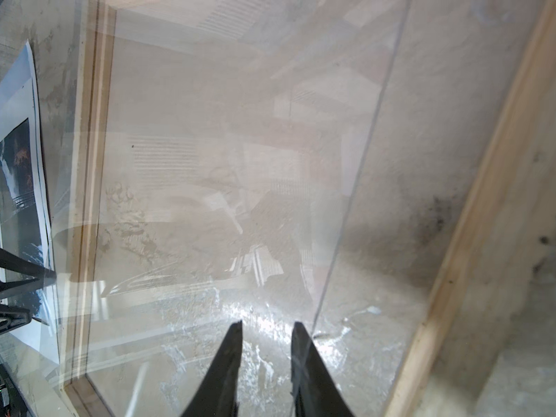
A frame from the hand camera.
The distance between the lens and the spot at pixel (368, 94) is 0.113 m.
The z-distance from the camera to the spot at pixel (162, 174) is 0.191 m.
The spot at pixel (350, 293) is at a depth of 0.123 m.
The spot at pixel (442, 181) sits 0.102 m from the camera.
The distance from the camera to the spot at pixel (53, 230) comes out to 0.319 m.
